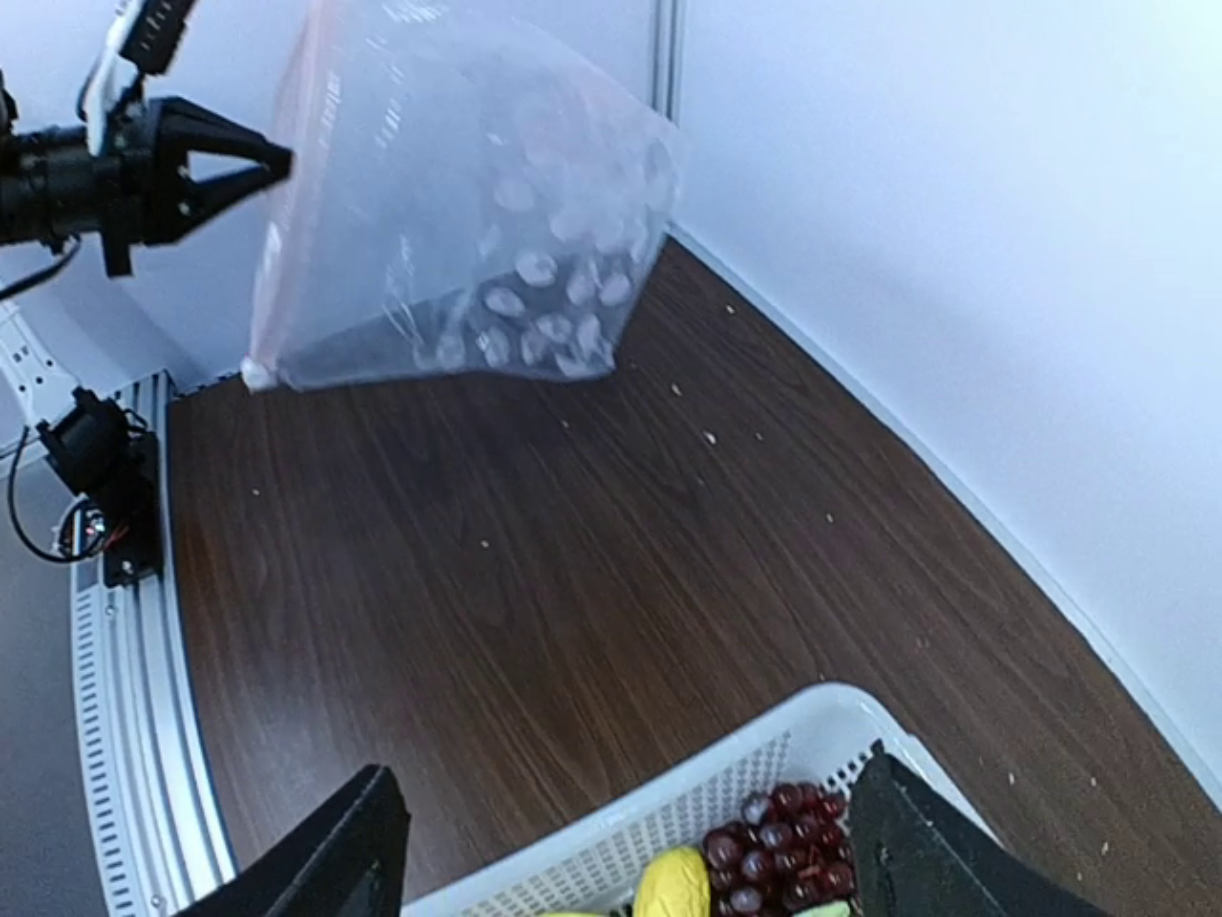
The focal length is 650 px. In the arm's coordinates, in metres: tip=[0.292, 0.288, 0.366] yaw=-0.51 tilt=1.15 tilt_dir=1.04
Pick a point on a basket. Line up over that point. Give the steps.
Basket: at (816, 736)
Going straight down, the gripper lands at: (610, 904)
Error right in the picture ~ 0.123 m
Error up in the picture ~ 0.091 m
Picture right, in the arm's axes = (cos(yaw), sin(yaw)) = (cos(-0.51), sin(-0.51)) = (0.873, -0.488)
Picture up, in the arm's axes = (-sin(yaw), cos(yaw)) = (0.488, 0.873)
Move = error right * picture right + error up * picture up = 0.123 * (0.873, -0.488) + 0.091 * (0.488, 0.873) = (0.152, 0.019) m
Goal = tip + move = (0.292, 0.288) + (0.152, 0.019) = (0.444, 0.307) m
Distance to move = sqrt(0.152**2 + 0.019**2) = 0.153 m
Lined up to begin with (within 0.02 m)? 0.153 >= 0.02, so no
